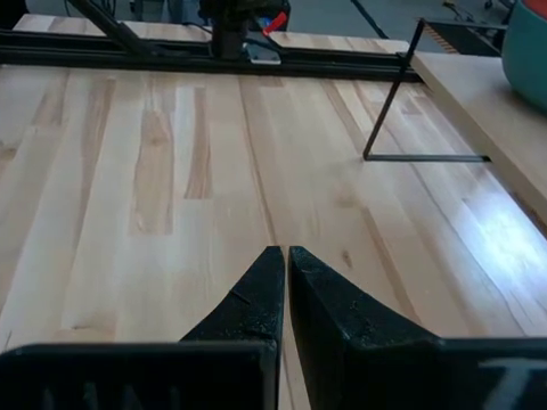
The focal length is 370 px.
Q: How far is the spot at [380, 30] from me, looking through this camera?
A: 321.6 centimeters
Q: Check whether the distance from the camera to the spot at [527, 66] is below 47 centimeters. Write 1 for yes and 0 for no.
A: 1
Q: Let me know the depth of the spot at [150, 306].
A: 30.4 centimeters
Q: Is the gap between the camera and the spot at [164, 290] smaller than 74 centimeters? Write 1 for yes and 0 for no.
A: 1
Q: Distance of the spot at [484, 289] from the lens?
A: 37.7 centimeters
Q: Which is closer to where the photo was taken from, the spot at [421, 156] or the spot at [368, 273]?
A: The spot at [368, 273]
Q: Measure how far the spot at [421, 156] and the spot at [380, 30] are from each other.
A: 313.4 centimeters
